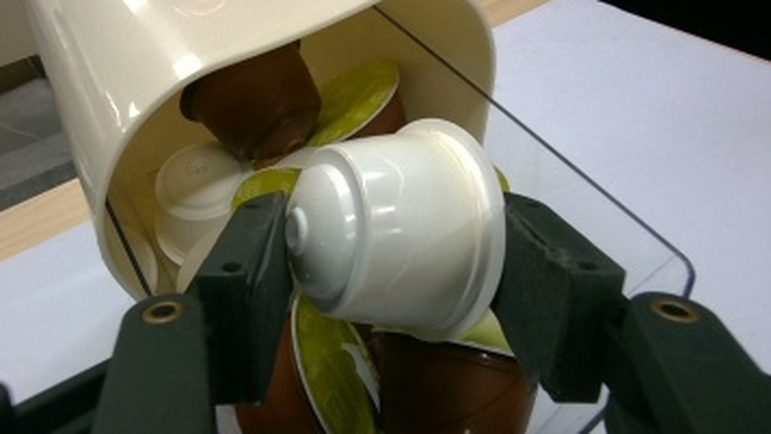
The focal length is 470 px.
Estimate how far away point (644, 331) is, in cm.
6.2
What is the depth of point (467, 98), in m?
0.168
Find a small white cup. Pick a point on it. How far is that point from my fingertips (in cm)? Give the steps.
Where the fingertips would meet: pixel (389, 225), depth ≈ 11.4 cm
Small white cup: pixel (396, 214), depth ≈ 8.6 cm
Forward = object depth - fingertip depth = 8.6 - 11.4 = -2.8 cm
Right of the fingertips ≈ -0.1 cm
Down from the fingertips ≈ -0.4 cm
Straight-line distance = √(forward² + right² + down²) = √((-2.8)² + (-0.1)² + (-0.4)²) = 2.8 cm
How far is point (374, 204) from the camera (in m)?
0.085
